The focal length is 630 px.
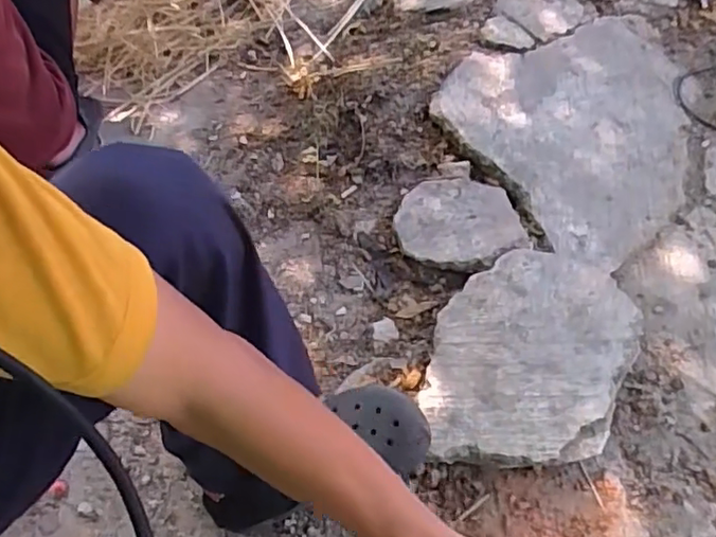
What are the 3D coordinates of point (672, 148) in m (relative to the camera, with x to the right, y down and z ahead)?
(0.563, -0.215, 1.178)

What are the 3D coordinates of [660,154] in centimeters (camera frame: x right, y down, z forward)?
(53.7, -20.4, 116.6)

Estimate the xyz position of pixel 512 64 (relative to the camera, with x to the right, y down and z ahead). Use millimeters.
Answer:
(297, -395, 1247)

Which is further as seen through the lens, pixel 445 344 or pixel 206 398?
pixel 445 344

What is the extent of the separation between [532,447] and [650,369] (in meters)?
0.251

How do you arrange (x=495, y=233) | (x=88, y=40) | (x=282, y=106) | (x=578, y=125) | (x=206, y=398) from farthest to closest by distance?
(x=88, y=40), (x=282, y=106), (x=578, y=125), (x=495, y=233), (x=206, y=398)

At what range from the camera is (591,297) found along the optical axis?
914 mm

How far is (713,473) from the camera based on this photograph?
0.841 meters

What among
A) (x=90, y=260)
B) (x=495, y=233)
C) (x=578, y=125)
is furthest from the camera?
(x=578, y=125)

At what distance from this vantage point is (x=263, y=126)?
1302mm

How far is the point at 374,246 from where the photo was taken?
1.051 metres

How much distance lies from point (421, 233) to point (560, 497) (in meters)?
0.438

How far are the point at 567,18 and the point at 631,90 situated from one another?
0.216 m

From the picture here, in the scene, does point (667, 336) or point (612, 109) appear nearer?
point (667, 336)

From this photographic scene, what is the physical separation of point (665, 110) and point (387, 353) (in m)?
0.739

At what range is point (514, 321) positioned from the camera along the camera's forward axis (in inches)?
35.43

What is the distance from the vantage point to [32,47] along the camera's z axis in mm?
1049

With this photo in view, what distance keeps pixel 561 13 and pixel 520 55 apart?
0.554 ft

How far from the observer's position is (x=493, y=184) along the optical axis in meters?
1.110

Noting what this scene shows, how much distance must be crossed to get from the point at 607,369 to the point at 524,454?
0.160 metres

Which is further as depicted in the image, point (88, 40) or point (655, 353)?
point (88, 40)

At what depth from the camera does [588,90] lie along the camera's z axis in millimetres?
1249

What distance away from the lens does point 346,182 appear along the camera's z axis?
3.772 ft
